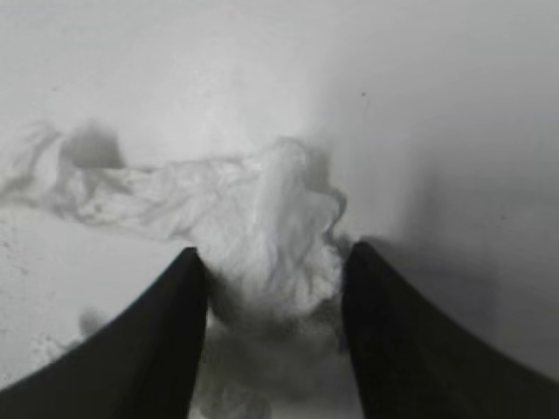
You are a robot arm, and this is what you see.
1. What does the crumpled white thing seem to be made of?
It seems to be made of thin tissue or paper.
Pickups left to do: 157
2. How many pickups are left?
There are 157 pickups left to do.
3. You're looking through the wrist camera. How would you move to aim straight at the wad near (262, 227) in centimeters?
Translate 0.4 cm to the left and 2.1 cm up.
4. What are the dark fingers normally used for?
They are normally used for gripping and picking things up.
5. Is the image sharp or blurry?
Blurry and low in detail.
